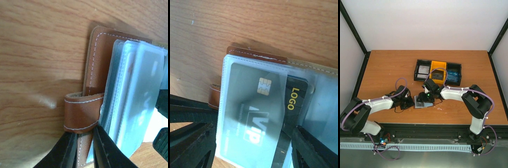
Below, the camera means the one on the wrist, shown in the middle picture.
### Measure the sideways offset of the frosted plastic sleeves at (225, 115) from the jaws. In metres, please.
0.025 metres to the left

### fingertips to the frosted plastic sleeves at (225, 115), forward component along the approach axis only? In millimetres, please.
19 millimetres

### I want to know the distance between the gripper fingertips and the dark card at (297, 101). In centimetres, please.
3.5 centimetres

